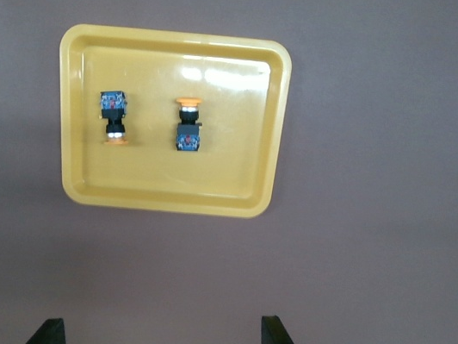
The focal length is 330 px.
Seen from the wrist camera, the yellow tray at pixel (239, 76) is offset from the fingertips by 3.8 inches to the right.
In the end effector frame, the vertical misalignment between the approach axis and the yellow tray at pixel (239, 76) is 8.1 inches up.
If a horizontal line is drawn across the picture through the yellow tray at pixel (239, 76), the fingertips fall below it.
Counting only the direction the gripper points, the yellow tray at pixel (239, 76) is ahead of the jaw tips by 14.3 inches.
